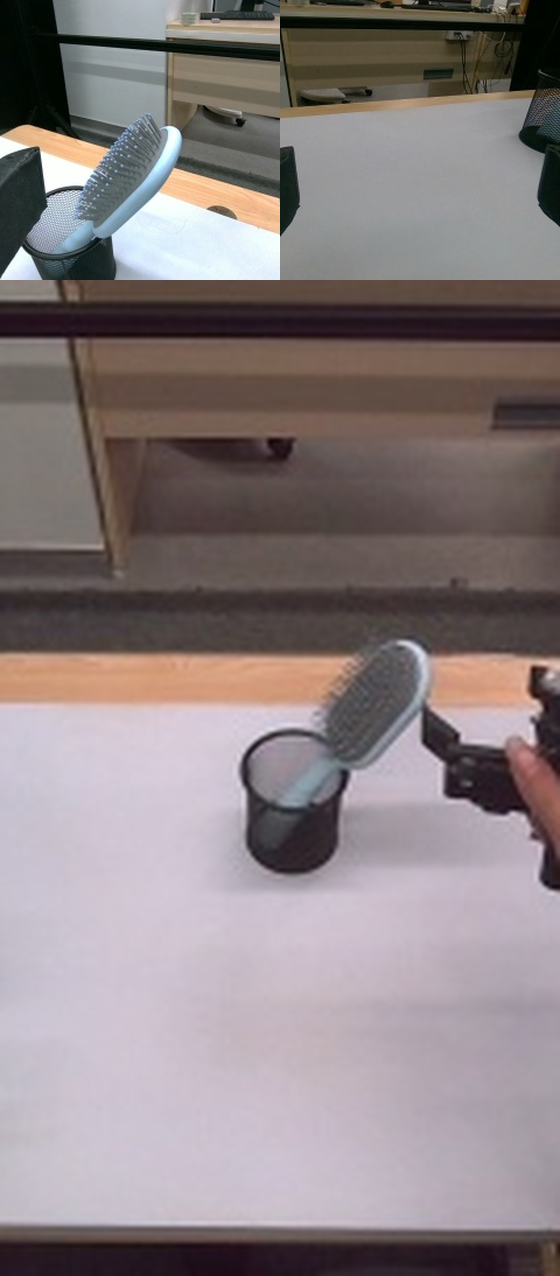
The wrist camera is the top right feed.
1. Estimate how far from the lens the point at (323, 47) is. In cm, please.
126.5 centimeters
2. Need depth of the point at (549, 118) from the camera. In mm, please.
349 millimeters
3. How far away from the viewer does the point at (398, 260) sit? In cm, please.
19.0 centimeters
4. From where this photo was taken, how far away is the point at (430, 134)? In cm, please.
37.6 centimeters
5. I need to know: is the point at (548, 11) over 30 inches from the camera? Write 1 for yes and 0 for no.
1
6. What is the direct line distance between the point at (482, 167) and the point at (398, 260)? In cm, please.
16.6 centimeters
